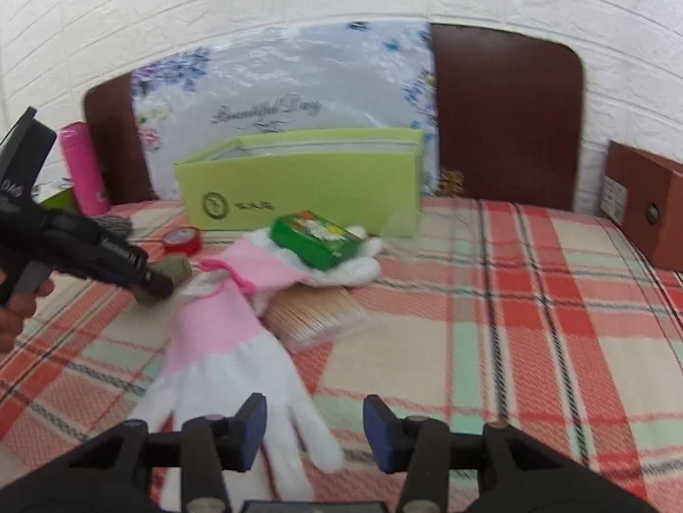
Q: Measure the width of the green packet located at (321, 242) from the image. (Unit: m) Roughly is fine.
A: approx. 0.07 meters
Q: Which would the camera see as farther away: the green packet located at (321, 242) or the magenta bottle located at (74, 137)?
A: the magenta bottle
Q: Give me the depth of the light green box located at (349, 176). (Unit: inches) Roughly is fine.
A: approx. 13 inches
